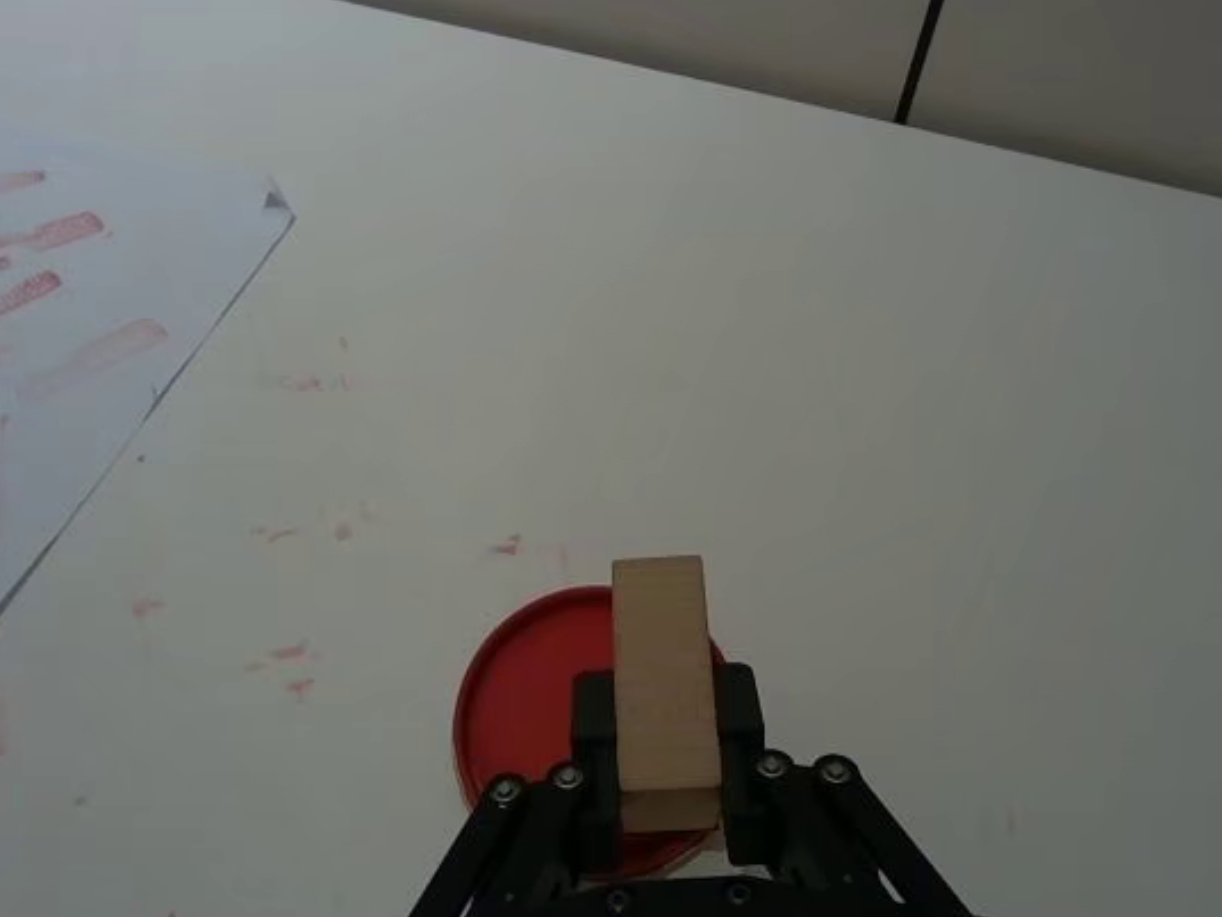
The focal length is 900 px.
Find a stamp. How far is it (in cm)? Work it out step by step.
Position in the image: (663, 704)
Endpoints: (659, 559), (672, 829)
Span in pixels = √((672 - 659)² + (829 - 559)²) = 270 px
True span ≈ 4.9 cm
Distance = focal length × true span / span in pixels = 900 × 4.9 / 270 = 16.3 cm
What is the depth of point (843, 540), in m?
0.239
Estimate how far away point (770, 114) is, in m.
0.325
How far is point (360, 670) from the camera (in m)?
0.218
